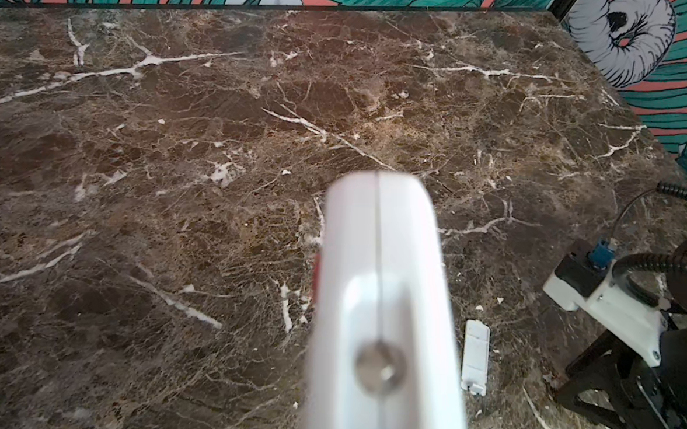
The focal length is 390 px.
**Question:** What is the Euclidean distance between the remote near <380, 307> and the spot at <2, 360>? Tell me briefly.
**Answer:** The remote near <380, 307> and the spot at <2, 360> sit about 34 centimeters from each other.

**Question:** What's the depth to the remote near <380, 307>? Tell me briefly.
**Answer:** The estimated depth of the remote near <380, 307> from the camera is 7 centimeters.

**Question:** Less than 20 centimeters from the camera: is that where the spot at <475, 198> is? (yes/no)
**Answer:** no

